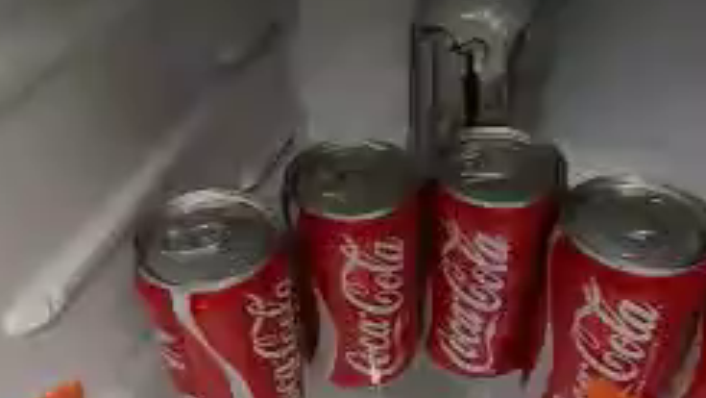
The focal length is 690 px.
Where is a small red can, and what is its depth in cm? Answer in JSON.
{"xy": [494, 180], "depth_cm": 26.6}
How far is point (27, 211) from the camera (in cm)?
25.2
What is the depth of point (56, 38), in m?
0.25
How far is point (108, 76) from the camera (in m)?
0.28
